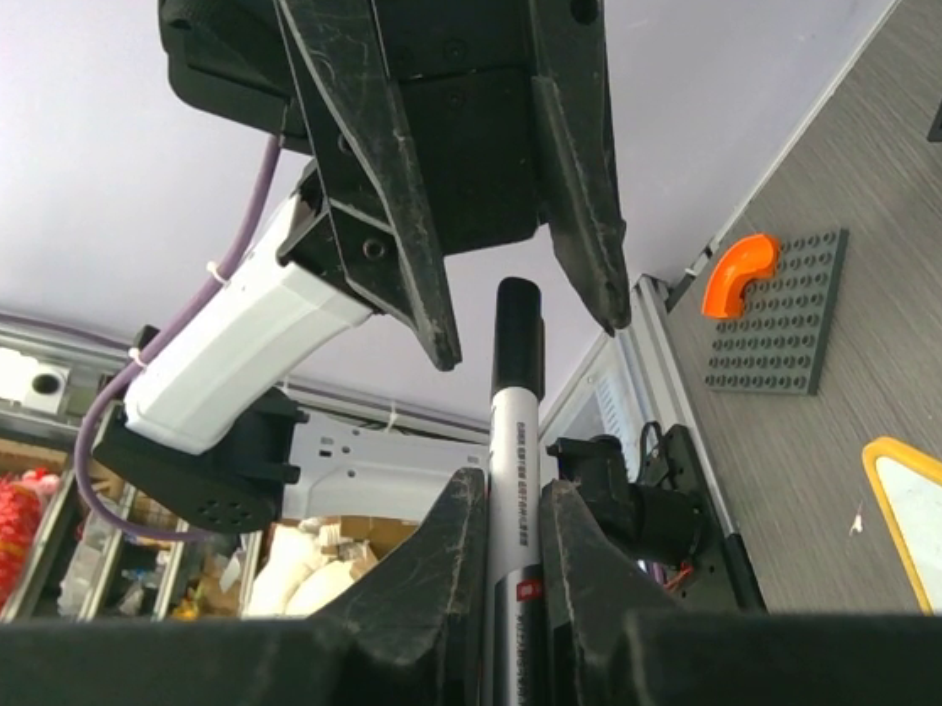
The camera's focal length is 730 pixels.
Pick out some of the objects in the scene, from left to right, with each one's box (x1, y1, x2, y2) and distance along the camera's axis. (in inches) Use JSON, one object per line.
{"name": "orange plastic pipe elbow", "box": [702, 235, 782, 319], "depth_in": 24.0}
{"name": "gray studded baseplate", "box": [704, 230, 847, 395], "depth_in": 22.7}

